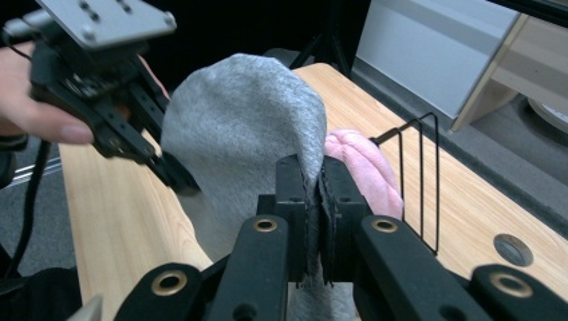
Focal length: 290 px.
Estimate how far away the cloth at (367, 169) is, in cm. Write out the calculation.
Real size ≈ 9.5 cm
Edges: (335, 130), (401, 211)
Apparent size = sqrt((401 - 335)^2 + (211 - 130)^2) = 104 px
Depth = focal length * real size / apparent size = 290 * 9.5 / 104 = 26.5 cm
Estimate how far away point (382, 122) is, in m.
0.588
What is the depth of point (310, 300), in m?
0.092
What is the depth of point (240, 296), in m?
0.048
